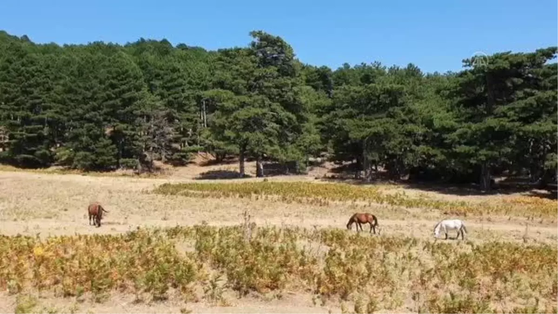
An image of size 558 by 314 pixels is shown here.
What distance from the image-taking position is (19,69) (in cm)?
6297

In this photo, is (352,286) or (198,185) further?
(198,185)

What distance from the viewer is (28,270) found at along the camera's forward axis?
42.4 ft

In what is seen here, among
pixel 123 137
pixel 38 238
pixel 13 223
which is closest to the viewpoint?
pixel 38 238

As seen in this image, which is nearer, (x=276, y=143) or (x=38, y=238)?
(x=38, y=238)

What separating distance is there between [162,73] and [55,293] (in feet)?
208

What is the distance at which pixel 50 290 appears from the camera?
11.8m

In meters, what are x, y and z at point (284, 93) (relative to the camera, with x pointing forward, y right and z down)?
(50.31, 0.55, -6.08)

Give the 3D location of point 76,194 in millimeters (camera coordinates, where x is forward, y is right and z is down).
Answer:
(33406, -12808, 2358)

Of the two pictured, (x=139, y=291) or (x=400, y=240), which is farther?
(x=400, y=240)

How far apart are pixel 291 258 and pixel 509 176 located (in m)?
40.0

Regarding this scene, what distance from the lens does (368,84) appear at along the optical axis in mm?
46500

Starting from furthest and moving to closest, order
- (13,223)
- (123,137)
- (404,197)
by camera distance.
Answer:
(123,137)
(404,197)
(13,223)

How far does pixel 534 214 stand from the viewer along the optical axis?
2786cm

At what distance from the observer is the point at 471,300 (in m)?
10.9

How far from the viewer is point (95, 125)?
56.8 meters

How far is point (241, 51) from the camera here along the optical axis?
5344 cm

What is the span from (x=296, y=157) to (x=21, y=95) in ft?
114

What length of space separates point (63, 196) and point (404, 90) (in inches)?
1150

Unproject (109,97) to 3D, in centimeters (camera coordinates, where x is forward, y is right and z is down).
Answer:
(5794, -1869, -649)

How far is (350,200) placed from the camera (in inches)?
1253

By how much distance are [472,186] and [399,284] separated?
32.8 metres

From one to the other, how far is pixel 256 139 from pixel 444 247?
98.6 ft
